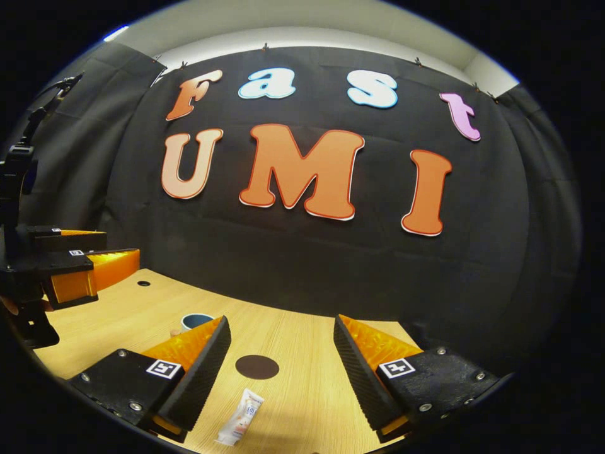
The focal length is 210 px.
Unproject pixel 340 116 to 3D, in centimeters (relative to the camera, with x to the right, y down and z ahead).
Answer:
(13.1, -39.4, 54.5)

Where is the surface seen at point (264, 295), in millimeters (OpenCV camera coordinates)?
(-124, 261, 633)

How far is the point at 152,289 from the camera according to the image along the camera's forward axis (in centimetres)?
53.8

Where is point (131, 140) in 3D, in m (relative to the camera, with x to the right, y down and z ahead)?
(-0.775, -0.477, 0.595)

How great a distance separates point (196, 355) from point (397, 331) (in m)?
0.665

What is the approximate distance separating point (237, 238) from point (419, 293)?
0.645 meters

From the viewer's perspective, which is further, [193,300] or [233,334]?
[193,300]

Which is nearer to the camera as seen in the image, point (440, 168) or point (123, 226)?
point (440, 168)

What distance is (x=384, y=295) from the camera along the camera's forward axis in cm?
58.1

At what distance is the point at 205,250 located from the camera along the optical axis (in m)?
0.649

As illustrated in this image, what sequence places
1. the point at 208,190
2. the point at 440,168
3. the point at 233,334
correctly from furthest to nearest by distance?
the point at 208,190 → the point at 440,168 → the point at 233,334

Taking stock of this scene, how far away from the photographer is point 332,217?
576mm

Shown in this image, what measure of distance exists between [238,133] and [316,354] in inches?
30.32

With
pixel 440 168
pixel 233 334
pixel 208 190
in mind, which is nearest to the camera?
pixel 233 334

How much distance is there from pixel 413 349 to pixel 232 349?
1.379ft

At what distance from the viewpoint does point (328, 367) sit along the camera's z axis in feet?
1.102

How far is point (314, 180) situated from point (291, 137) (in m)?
0.175

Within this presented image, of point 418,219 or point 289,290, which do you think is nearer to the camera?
point 418,219

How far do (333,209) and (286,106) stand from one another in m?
0.422

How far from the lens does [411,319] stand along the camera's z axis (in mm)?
570

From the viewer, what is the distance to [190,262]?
2.170 feet

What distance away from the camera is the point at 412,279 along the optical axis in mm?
559

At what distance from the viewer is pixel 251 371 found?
0.953ft
